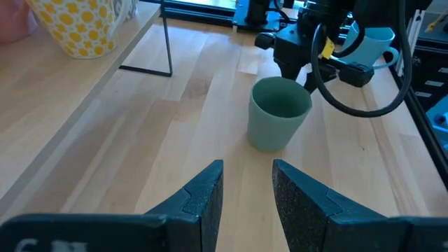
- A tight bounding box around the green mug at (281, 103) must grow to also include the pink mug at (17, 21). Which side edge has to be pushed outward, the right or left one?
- Left.
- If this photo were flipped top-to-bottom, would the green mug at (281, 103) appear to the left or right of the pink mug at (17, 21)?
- Right.
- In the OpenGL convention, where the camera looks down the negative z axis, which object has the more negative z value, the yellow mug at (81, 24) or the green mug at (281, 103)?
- The green mug.
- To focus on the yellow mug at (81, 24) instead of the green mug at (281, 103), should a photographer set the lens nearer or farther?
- Nearer.
